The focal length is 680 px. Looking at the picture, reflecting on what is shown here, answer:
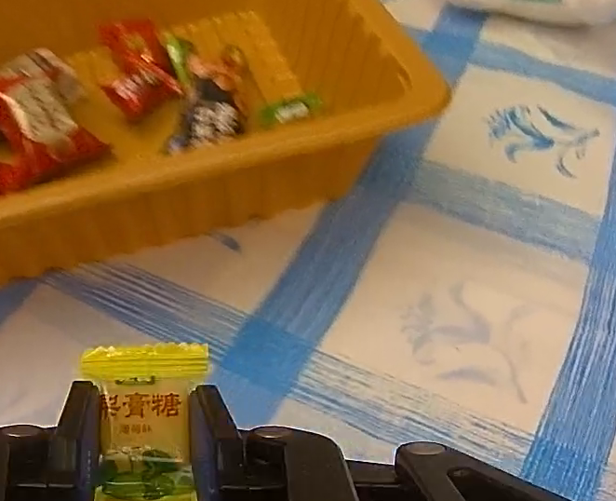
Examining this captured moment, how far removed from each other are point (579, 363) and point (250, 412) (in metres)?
0.125

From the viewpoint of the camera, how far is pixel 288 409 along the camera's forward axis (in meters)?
0.241

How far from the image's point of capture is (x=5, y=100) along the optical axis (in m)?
0.301

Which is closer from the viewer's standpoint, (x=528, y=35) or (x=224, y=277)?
(x=224, y=277)

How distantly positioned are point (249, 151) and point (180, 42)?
0.146m

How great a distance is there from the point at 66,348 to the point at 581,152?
9.95 inches

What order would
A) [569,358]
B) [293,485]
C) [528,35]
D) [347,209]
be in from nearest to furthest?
[293,485] → [569,358] → [347,209] → [528,35]

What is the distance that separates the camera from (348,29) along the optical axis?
0.964 ft

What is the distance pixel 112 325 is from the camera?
0.265m

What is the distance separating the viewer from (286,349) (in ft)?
0.846

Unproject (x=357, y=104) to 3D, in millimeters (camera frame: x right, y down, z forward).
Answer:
(23, -62, 295)

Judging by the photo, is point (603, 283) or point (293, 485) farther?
point (603, 283)

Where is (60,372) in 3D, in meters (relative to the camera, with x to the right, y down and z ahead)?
(-0.093, 0.047, 0.249)

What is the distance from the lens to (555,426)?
0.767 ft

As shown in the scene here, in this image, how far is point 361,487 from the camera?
0.092 metres

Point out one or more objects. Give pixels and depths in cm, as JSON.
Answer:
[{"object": "yellow candy", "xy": [145, 427], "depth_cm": 13.3}]

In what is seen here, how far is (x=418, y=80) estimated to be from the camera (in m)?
0.255

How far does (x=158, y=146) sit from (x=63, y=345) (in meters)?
0.113
